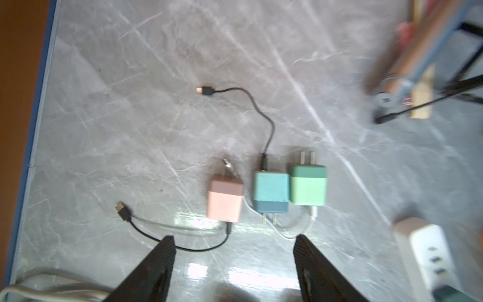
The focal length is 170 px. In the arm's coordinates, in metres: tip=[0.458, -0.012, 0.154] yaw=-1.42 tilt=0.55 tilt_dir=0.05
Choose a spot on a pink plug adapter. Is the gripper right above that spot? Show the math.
Pink plug adapter: at (225, 193)
Going straight down, the gripper lands at: (231, 202)
Offset right in the image ≈ -0.007 m
Offset up in the image ≈ 0.010 m
Image right, in the arm's axes = (cos(yaw), sin(yaw)) = (cos(-1.42), sin(-1.42)) = (0.150, -0.989)
Image up, in the arm's axes = (-sin(yaw), cos(yaw)) = (0.989, 0.150)
Move = offset right · image right + offset up · image up = -0.007 · (0.150, -0.989) + 0.010 · (0.989, 0.150) = (0.009, 0.008) m
New position = tip + move = (0.458, -0.012) + (0.009, 0.008) = (0.467, -0.004) m
Distance to move = √(0.009² + 0.008²) = 0.012 m
Lined up (within 0.02 m)? 0.012 < 0.02, so yes
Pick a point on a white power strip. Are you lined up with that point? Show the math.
White power strip: at (420, 236)
Going straight down, the gripper lands at: (231, 202)
Offset right in the image ≈ 0.230 m
Offset up in the image ≈ -0.042 m
Image right, in the arm's axes = (cos(yaw), sin(yaw)) = (cos(-1.42), sin(-1.42)) = (0.150, -0.989)
Image up, in the arm's axes = (-sin(yaw), cos(yaw)) = (0.989, 0.150)
Move = offset right · image right + offset up · image up = 0.230 · (0.150, -0.989) + (-0.042) · (0.989, 0.150) = (-0.007, -0.234) m
New position = tip + move = (0.458, -0.012) + (-0.007, -0.234) = (0.451, -0.246) m
Distance to move = √((-0.007)² + (-0.234)²) = 0.234 m
Lined up (within 0.02 m)? 0.234 ≥ 0.02, so no
